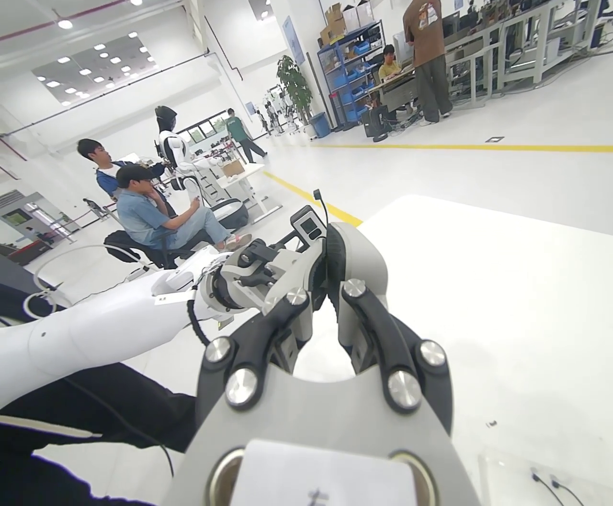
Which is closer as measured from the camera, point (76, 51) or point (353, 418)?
point (353, 418)

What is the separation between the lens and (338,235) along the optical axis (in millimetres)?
111

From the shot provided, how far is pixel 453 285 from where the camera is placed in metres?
0.405

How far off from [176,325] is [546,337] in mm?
489

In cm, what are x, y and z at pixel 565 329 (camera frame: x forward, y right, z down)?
(29.2, 33.0, 12.8)

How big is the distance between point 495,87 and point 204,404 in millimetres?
4481

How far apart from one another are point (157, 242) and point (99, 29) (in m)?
5.510

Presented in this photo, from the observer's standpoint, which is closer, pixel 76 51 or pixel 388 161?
pixel 388 161

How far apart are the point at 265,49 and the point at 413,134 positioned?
5.069 metres

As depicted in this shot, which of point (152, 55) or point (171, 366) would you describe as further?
point (152, 55)

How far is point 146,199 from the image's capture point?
6.244 feet

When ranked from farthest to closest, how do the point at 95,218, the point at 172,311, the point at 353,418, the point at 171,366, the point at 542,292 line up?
1. the point at 95,218
2. the point at 171,366
3. the point at 542,292
4. the point at 172,311
5. the point at 353,418

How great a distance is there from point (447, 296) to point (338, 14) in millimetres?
5568

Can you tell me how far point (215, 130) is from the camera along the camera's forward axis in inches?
221.11

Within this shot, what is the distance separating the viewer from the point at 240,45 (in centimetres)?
538.6

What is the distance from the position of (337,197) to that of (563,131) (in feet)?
6.660

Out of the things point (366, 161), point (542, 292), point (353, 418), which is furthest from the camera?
point (366, 161)

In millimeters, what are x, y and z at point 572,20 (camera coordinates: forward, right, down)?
(2696, 3202, -2794)

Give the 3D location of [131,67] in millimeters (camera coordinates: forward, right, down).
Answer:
(4724, -4285, -3747)

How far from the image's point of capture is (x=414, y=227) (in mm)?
576

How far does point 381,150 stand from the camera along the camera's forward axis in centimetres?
315.6

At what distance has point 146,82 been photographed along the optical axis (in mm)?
4886

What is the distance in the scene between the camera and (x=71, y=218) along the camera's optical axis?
471.2cm
